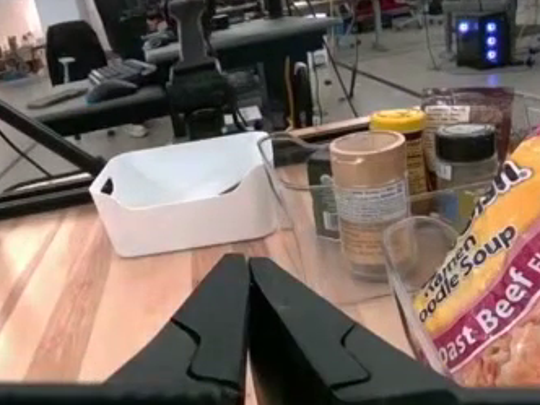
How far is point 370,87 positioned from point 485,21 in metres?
1.242

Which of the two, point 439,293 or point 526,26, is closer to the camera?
point 439,293

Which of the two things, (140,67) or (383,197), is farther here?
(140,67)

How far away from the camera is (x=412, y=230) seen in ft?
1.465

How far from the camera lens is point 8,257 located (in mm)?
602

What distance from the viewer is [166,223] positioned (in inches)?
21.33

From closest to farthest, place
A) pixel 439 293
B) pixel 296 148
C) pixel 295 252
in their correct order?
pixel 439 293
pixel 295 252
pixel 296 148

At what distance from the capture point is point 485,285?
220mm

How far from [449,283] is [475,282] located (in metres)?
0.017

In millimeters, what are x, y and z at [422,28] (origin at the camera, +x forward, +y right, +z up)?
(5900, 1615, 1882)

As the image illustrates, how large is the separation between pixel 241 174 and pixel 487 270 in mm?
454

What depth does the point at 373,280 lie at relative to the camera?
1.493ft

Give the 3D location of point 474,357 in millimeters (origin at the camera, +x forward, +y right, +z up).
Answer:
(211, 76, -58)

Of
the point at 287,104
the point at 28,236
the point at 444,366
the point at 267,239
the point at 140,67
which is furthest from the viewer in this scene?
the point at 287,104

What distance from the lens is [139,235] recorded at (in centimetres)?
54.5

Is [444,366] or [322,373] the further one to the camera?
[444,366]

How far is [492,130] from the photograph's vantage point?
1.438ft

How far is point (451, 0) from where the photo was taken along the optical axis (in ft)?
17.286

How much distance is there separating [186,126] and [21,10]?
463.9cm

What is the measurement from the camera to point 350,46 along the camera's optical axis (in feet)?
19.269

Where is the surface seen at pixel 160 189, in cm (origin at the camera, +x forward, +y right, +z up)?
(66.3, -14.2, 1.7)

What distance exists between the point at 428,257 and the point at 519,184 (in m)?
0.240

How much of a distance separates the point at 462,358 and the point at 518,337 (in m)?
0.025
